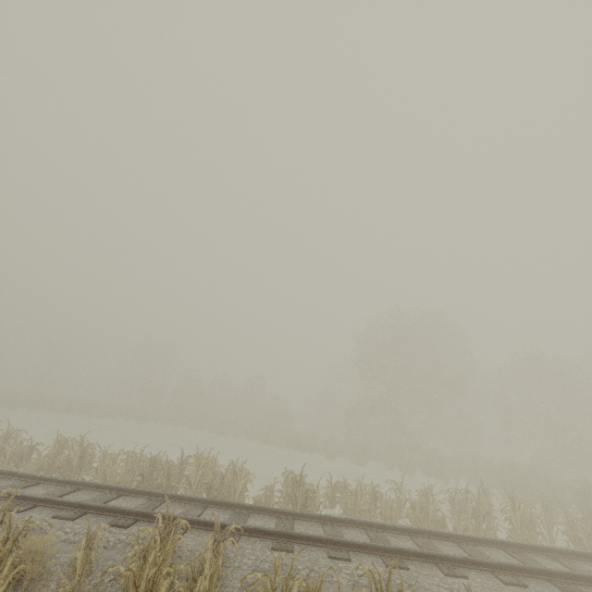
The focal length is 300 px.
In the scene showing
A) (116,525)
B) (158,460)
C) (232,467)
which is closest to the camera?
(116,525)

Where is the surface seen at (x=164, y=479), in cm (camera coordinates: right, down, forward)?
(-474, 661, 1065)

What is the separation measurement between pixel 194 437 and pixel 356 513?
25666mm

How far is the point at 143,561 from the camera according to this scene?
475 cm

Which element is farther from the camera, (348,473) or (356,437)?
(356,437)

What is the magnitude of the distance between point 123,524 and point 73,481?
3187 millimetres

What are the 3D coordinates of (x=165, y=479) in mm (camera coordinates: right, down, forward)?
(-4726, 6630, 10688)

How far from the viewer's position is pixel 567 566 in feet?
24.2

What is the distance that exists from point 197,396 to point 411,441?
3086 centimetres

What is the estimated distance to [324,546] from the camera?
6695mm

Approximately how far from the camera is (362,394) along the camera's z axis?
3034 centimetres

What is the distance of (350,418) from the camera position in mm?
28625

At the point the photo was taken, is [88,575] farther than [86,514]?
No

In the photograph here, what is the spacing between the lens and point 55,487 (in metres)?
8.45

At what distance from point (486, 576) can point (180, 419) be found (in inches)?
1361

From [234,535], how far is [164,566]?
2029 mm

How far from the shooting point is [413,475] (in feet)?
71.9

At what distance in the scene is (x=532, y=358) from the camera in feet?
93.7

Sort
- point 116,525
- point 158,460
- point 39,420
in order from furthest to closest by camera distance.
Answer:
point 39,420, point 158,460, point 116,525
